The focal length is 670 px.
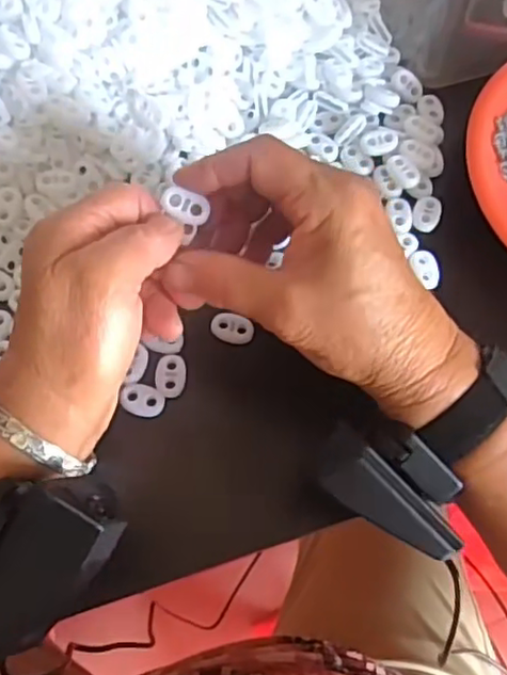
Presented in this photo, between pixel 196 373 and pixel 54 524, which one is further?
pixel 196 373

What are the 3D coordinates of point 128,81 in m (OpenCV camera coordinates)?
(-0.071, -0.145, 0.372)

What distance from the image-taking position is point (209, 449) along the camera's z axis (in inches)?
13.51

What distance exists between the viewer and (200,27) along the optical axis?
383 mm

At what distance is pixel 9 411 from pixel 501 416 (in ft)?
0.651

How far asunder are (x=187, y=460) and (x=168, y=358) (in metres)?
0.053

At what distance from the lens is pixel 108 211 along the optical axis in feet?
0.913

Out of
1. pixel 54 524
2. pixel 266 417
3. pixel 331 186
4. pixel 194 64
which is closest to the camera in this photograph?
pixel 54 524

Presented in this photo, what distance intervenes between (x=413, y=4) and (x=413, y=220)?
0.145m

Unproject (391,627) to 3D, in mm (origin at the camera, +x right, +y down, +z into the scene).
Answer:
(105, 222, 515)

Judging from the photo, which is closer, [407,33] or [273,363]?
[273,363]

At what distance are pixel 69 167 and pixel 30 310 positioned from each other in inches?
5.68

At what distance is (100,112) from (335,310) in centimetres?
19.4

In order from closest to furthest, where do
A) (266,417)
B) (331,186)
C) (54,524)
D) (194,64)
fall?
(54,524) → (331,186) → (266,417) → (194,64)

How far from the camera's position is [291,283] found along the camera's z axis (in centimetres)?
26.9

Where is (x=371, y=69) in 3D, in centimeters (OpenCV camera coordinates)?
(7.3, -16.4, 40.8)

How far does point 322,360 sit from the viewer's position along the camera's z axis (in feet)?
0.930

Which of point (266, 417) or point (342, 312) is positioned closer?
point (342, 312)

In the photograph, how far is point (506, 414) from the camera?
28.3 centimetres

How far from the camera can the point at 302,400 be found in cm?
34.2

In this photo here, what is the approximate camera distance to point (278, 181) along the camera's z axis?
0.884 feet

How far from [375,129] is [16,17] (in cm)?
20.8

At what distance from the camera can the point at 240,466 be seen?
341mm
